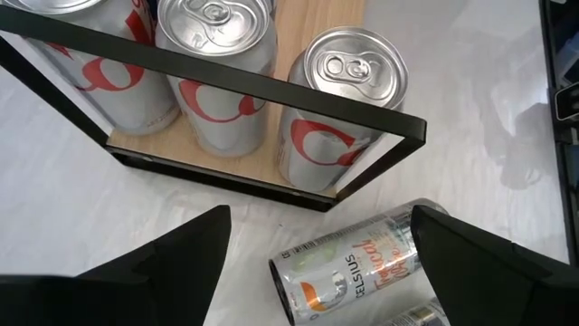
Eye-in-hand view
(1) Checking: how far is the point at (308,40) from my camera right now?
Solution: 30.1 centimetres
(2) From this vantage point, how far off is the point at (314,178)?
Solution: 21.3 centimetres
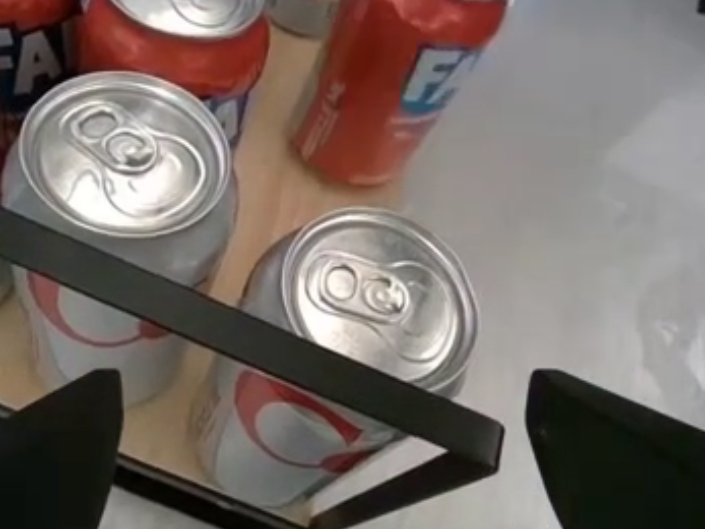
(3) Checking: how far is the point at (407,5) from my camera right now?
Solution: 25.1 centimetres
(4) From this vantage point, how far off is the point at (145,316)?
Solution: 13.2 centimetres
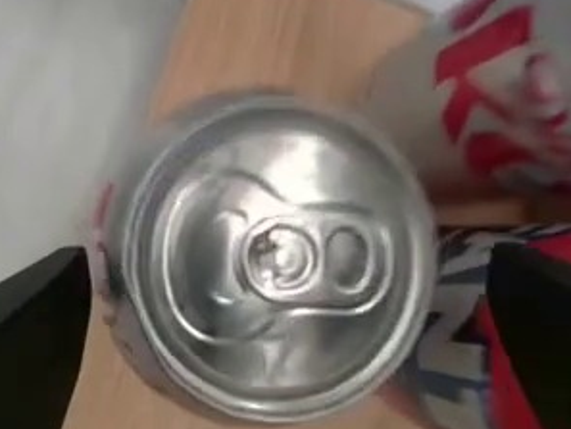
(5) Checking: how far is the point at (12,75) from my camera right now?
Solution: 24.9 centimetres
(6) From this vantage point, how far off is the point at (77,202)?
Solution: 25.5 centimetres
